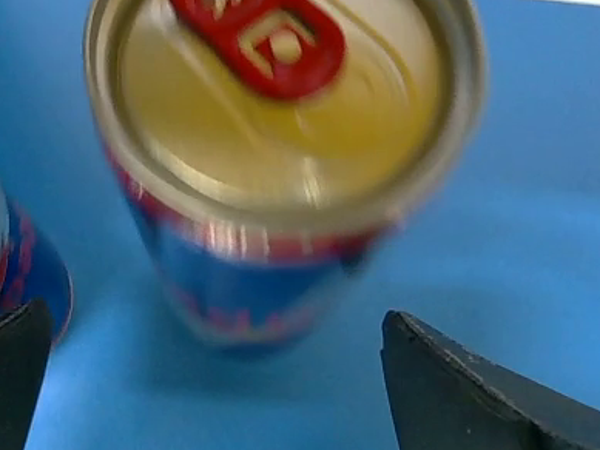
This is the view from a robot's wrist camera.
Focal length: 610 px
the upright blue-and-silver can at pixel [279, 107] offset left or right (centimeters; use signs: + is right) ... 1
